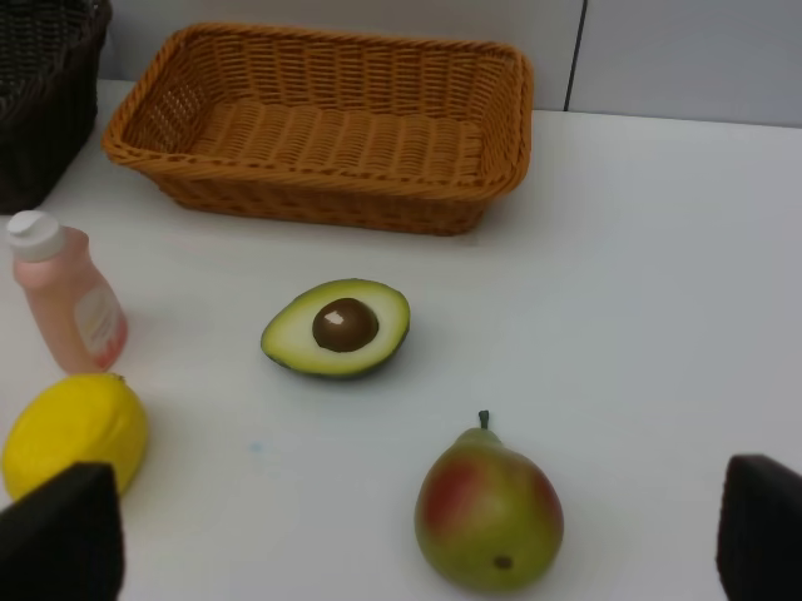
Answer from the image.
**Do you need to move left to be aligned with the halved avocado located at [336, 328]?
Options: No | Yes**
Yes

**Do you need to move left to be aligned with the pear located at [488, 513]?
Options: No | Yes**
No

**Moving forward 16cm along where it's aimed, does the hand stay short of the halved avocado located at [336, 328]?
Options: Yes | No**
Yes

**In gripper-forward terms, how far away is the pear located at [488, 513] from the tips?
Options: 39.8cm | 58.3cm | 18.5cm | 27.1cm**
18.5cm

